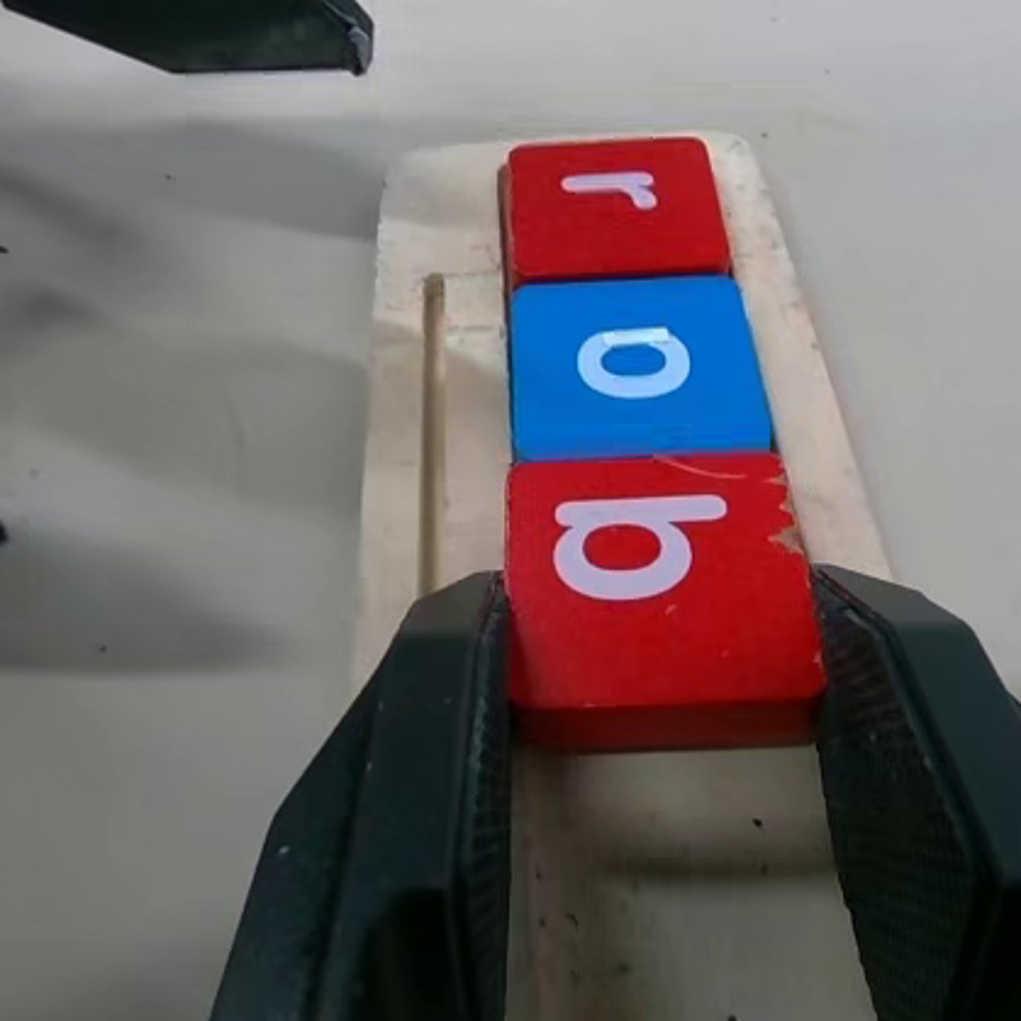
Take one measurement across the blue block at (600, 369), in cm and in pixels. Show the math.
True size ≈ 3.1 cm
Opposite edges: (509, 374), (755, 361)
Size in the image = sqrt((755 - 509)^2 + (374 - 361)^2) = 246 px
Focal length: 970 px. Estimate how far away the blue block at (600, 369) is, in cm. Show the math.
Depth = focal length * true size / size in the image = 970 * 3.1 / 246 = 12.2 cm
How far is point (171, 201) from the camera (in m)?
0.16
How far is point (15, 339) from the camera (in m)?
0.14
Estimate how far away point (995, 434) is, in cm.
12.5
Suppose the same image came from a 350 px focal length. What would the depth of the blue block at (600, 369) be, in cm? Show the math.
Depth = focal length * true size / size in the image = 350 * 3.1 / 246 = 4.4 cm
